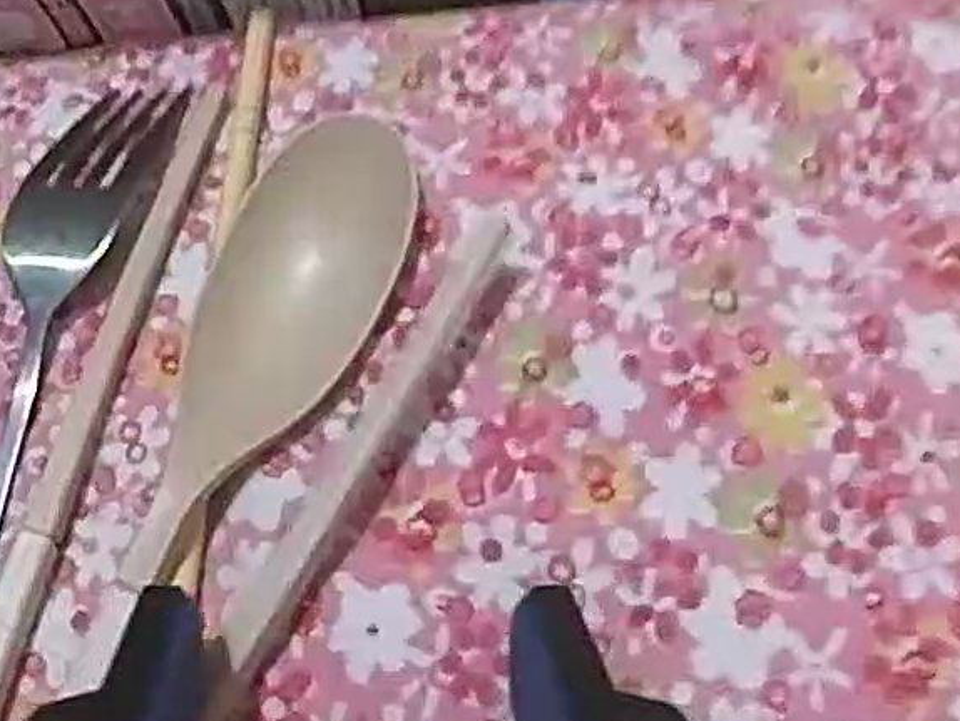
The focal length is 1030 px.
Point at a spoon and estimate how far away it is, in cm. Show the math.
Pixel: (310, 261)
Endpoints: (200, 505), (376, 120)
Span in pixels = √((376 - 200)² + (505 - 120)²) = 423 px
Physical span ≈ 6.5 cm
Distance from the camera = focal length × physical span / span in pixels = 1030 × 6.5 / 423 = 15.8 cm
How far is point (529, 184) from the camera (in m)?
0.159
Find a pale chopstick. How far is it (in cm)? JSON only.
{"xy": [30, 549], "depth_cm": 14.8}
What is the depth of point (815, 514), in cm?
12.5
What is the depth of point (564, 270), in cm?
15.1
